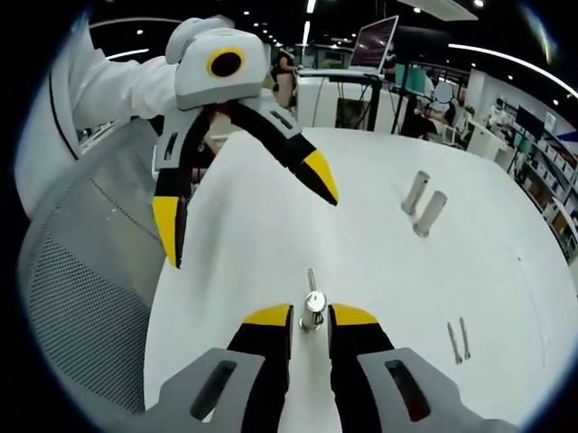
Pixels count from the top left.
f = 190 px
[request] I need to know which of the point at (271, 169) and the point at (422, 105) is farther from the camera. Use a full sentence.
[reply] Between the point at (271, 169) and the point at (422, 105), the object deeper in the scene is the point at (422, 105).
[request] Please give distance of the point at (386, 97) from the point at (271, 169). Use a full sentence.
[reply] The direct distance between the point at (386, 97) and the point at (271, 169) works out to 6 ft.
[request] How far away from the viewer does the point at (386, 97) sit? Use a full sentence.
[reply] From the lens, the point at (386, 97) is about 5 ft away.
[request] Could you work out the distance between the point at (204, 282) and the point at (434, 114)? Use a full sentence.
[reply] The direct distance between the point at (204, 282) and the point at (434, 114) works out to 9 ft.
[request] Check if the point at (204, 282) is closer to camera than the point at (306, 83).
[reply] Yep
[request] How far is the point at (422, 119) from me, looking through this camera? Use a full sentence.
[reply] The depth of the point at (422, 119) is 6 ft.
